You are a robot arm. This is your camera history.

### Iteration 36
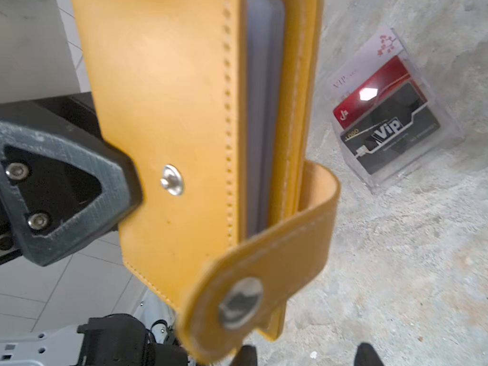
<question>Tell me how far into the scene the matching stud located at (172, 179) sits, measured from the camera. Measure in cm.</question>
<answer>It's roughly 10.1 cm from the lens.</answer>
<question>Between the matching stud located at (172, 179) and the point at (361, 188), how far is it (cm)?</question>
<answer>Around 29.2 cm.</answer>

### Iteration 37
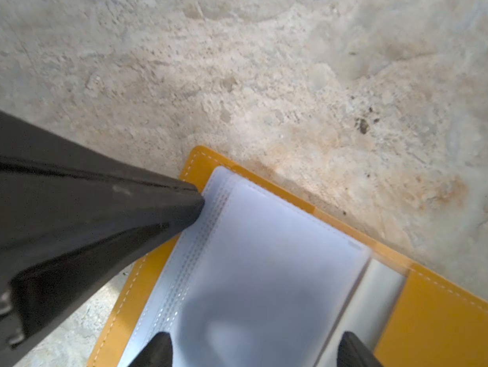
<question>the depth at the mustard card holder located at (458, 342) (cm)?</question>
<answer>Roughly 10.2 cm from the viewpoint.</answer>
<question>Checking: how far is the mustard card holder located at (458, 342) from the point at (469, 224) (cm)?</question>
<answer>They're about 4.5 cm apart.</answer>
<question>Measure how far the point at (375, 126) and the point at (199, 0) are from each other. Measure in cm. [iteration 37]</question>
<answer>Straight line: 9.4 cm.</answer>
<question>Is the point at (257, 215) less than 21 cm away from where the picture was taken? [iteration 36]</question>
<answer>yes</answer>
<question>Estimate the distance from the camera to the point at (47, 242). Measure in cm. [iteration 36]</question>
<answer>I'd say 15.4 cm.</answer>
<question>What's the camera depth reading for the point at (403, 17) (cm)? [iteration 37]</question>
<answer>Looks like 11.6 cm.</answer>
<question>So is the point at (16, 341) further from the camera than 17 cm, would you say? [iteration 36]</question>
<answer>yes</answer>
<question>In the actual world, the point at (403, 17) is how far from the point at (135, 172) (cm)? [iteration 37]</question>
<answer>The distance is about 12.4 cm.</answer>
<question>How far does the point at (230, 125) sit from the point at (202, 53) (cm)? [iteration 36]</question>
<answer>Straight line: 1.6 cm.</answer>
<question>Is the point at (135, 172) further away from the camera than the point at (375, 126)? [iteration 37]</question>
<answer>no</answer>
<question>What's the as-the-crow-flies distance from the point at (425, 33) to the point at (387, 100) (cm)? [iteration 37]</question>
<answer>That's roughly 3.1 cm.</answer>
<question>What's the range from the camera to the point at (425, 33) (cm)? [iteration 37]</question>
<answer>Roughly 11.4 cm from the viewpoint.</answer>
